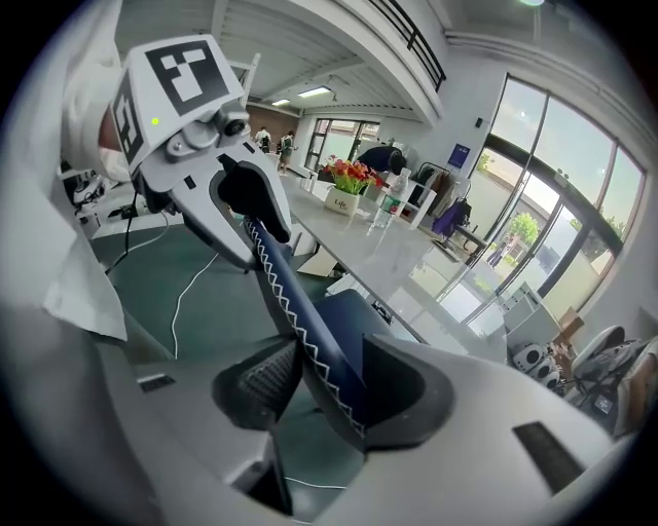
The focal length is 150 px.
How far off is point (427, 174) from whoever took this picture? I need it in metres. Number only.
2.578
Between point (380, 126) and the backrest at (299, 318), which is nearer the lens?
backrest at (299, 318)
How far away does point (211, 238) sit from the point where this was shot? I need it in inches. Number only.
3.9
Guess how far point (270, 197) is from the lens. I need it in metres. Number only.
0.143
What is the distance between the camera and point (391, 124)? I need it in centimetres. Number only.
302.8
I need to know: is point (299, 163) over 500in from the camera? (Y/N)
N
